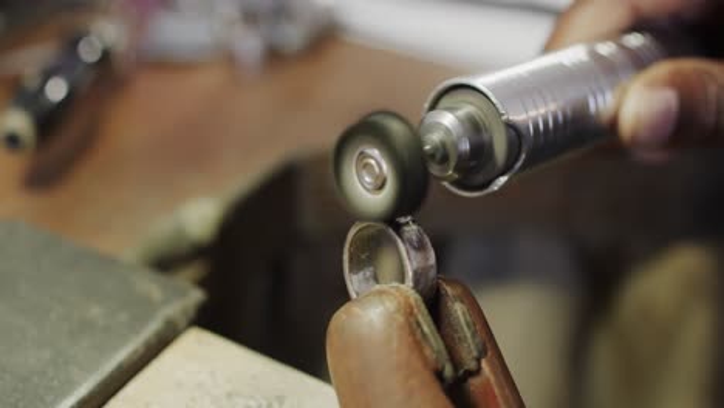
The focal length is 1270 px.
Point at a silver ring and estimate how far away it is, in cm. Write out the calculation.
Position in the image: (389, 258)
Opposite edges: (344, 254), (435, 263)
Apparent span = sqrt((435 - 344)^2 + (263 - 254)^2) = 91 px
Actual span: about 2.0 cm
Depth = focal length * actual span / apparent span = 1270 * 2.0 / 91 = 27.9 cm
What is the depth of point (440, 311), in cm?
28.0
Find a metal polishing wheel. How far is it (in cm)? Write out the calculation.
Position in the image: (381, 167)
Opposite edges: (375, 113), (387, 220)
Apparent span = sqrt((387 - 375)^2 + (220 - 113)^2) = 108 px
Actual span: about 2.3 cm
Depth = focal length * actual span / apparent span = 1270 * 2.3 / 108 = 27.0 cm
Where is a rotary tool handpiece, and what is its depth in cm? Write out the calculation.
Position in the image: (529, 110)
Opposite edges: (427, 159), (672, 42)
Apparent span = sqrt((672 - 427)^2 + (159 - 42)^2) = 272 px
Actual span: about 6.2 cm
Depth = focal length * actual span / apparent span = 1270 * 6.2 / 272 = 28.9 cm
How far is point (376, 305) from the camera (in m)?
0.269
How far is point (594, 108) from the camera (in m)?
0.313
